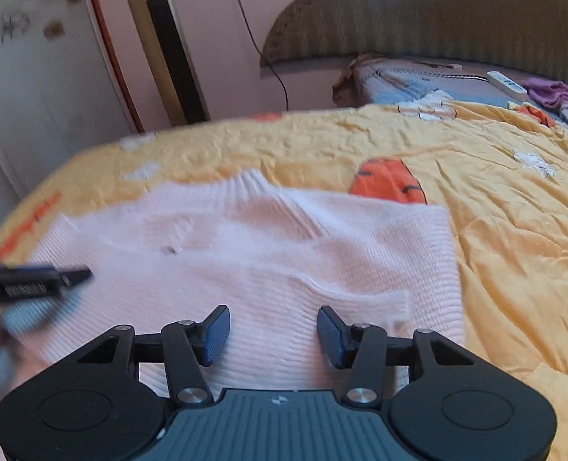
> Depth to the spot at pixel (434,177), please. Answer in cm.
26.8 cm
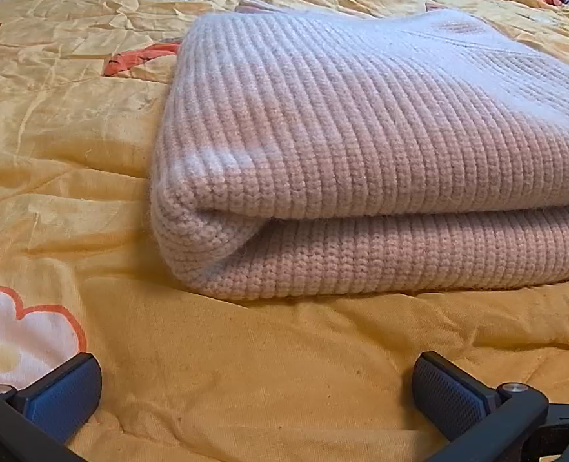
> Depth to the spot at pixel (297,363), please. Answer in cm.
14.6 cm
